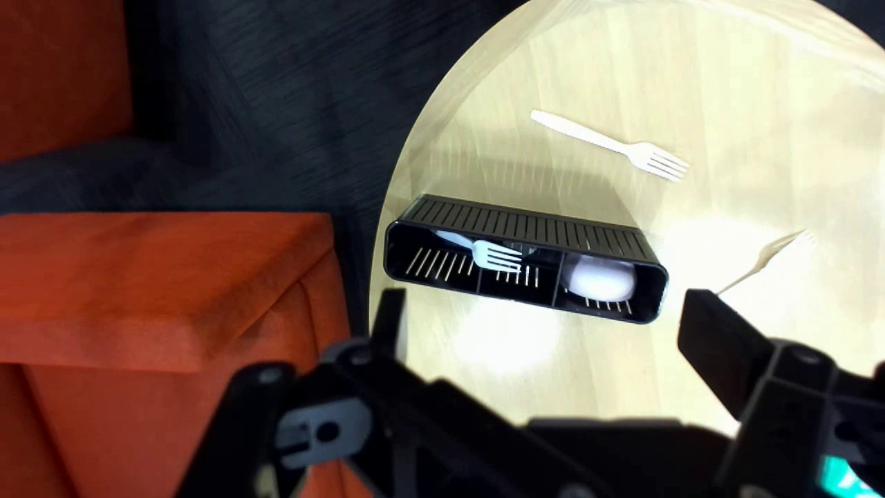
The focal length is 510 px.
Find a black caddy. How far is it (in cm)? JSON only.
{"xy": [525, 220], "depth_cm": 51.8}
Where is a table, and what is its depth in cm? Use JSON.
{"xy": [733, 76], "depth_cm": 46.9}
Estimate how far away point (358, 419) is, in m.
0.12
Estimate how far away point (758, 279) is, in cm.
53.3
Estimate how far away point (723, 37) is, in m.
0.46
